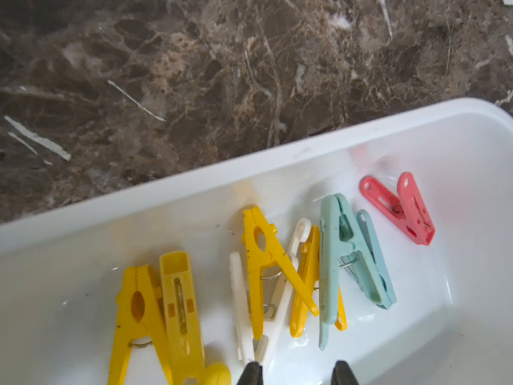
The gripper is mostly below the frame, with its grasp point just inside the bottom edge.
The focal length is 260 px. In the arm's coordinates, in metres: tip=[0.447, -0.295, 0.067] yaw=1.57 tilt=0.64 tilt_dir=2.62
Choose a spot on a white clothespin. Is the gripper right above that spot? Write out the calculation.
White clothespin: pixel (274, 314)
Going straight down, the gripper lands at: (271, 346)
Error right in the image ≈ 0.001 m
Error up in the image ≈ 0.015 m
Image right, in the arm's axes = (cos(yaw), sin(yaw)) = (cos(1.57), sin(1.57)) = (0.001, 1.000)
Image up, in the arm's axes = (-sin(yaw), cos(yaw)) = (-1.000, 0.001)
Move = error right * image right + error up * image up = 0.001 * (0.001, 1.000) + 0.015 * (-1.000, 0.001) = (-0.015, 0.001) m
Goal = tip + move = (0.447, -0.295) + (-0.015, 0.001) = (0.432, -0.294) m
Length of the move = sqrt((-0.015)^2 + 0.001^2) = 0.015 m
Lined up (within 0.02 m)? 0.015 < 0.02, so yes
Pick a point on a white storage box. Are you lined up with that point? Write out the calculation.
White storage box: pixel (467, 362)
Going straight down, the gripper lands at: (271, 346)
Error right in the image ≈ 0.131 m
Error up in the image ≈ -0.025 m
Image right, in the arm's axes = (cos(yaw), sin(yaw)) = (cos(1.57), sin(1.57)) = (0.001, 1.000)
Image up, in the arm's axes = (-sin(yaw), cos(yaw)) = (-1.000, 0.001)
Move = error right * image right + error up * image up = 0.131 * (0.001, 1.000) + (-0.025) * (-1.000, 0.001) = (0.025, 0.131) m
Goal = tip + move = (0.447, -0.295) + (0.025, 0.131) = (0.472, -0.164) m
Length of the move = sqrt(0.025^2 + 0.131^2) = 0.133 m
Lined up (within 0.02 m)? 0.133 >= 0.02, so no
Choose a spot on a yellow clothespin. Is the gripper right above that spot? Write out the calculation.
Yellow clothespin: pixel (140, 322)
Going straight down, the gripper lands at: (271, 346)
Error right in the image ≈ -0.056 m
Error up in the image ≈ 0.016 m
Image right, in the arm's axes = (cos(yaw), sin(yaw)) = (cos(1.57), sin(1.57)) = (0.001, 1.000)
Image up, in the arm's axes = (-sin(yaw), cos(yaw)) = (-1.000, 0.001)
Move = error right * image right + error up * image up = -0.056 * (0.001, 1.000) + 0.016 * (-1.000, 0.001) = (-0.016, -0.056) m
Goal = tip + move = (0.447, -0.295) + (-0.016, -0.056) = (0.431, -0.351) m
Length of the move = sqrt((-0.016)^2 + (-0.056)^2) = 0.058 m
Lined up (within 0.02 m)? 0.058 >= 0.02, so no
